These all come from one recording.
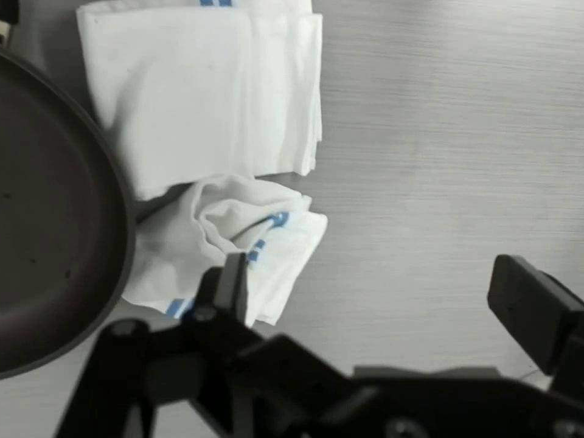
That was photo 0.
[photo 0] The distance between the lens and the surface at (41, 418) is 19.3 in.
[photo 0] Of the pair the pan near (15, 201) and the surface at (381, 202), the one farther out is the surface at (381, 202).
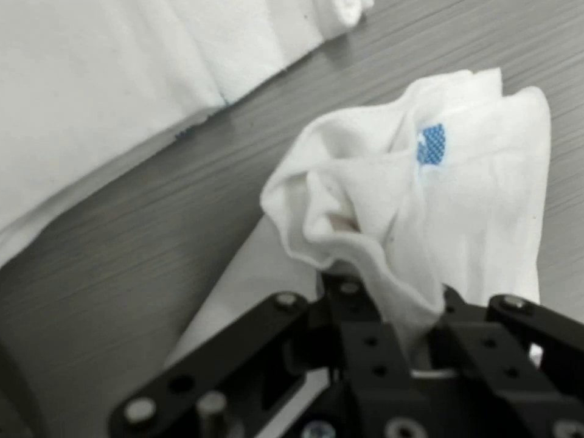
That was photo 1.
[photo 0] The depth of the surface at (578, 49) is 16.9 in.
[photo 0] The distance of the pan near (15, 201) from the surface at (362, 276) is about 13.7 in.
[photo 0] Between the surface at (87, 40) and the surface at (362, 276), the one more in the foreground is the surface at (87, 40).
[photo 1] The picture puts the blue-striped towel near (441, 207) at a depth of 6.1 in.
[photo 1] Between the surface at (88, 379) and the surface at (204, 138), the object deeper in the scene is the surface at (88, 379).
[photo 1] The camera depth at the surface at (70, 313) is 7.5 in.
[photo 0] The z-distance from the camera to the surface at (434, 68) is 16.1 in.
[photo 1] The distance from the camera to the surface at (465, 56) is 6.9 in.
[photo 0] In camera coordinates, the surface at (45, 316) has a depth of 16.9 in.
